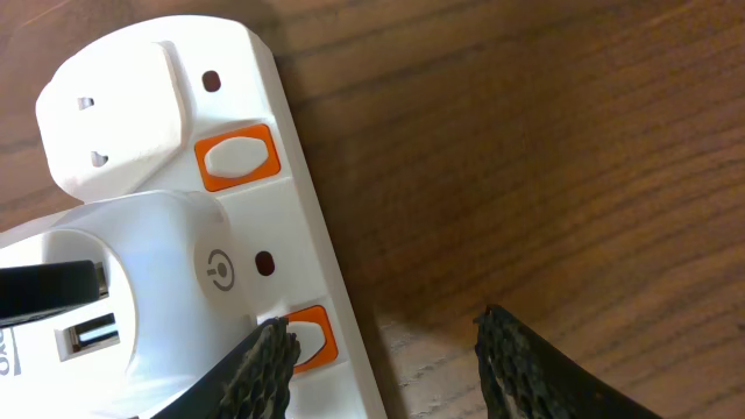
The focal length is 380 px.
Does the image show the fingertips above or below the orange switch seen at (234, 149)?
Below.
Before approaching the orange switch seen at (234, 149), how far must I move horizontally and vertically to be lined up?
4 cm left, 4 cm up.
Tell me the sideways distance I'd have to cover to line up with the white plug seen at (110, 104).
8 cm left.
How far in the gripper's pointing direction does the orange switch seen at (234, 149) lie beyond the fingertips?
3 cm.
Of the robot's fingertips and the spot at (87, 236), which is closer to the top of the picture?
The spot at (87, 236).
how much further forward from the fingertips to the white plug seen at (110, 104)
4 cm.
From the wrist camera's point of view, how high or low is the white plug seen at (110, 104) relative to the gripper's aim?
5 cm up.
